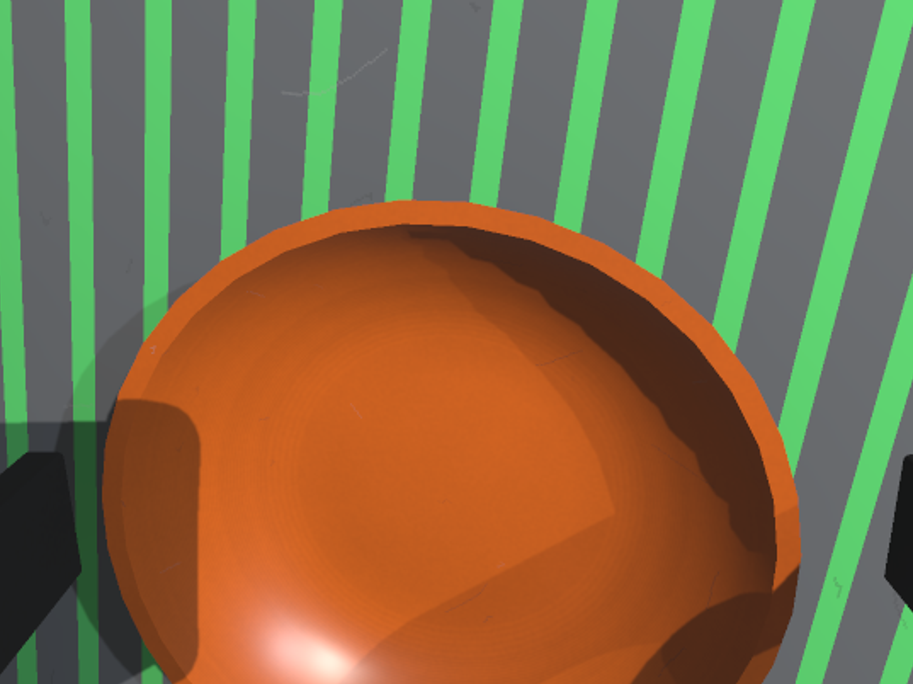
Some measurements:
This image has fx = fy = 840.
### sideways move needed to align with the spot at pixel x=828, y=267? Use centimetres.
5.1 cm to the right

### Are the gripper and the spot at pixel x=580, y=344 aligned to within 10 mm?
no

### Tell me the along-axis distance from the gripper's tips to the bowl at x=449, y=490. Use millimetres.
26 mm

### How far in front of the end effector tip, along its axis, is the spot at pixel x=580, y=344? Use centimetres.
2.1 cm

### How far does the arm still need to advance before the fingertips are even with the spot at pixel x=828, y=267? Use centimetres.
2.4 cm

